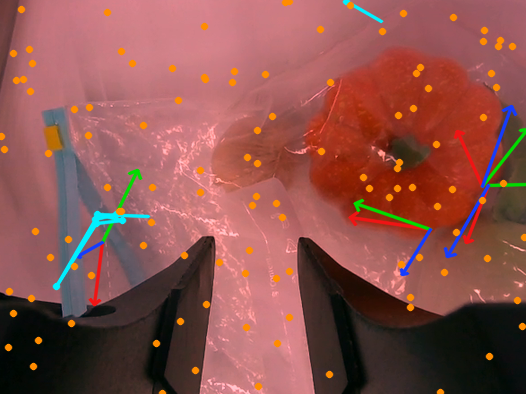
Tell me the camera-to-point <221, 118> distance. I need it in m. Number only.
0.213
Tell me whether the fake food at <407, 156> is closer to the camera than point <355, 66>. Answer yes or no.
yes
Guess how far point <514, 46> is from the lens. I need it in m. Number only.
0.159
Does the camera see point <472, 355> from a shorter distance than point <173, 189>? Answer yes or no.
yes
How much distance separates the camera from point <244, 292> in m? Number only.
0.238
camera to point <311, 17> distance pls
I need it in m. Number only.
0.185
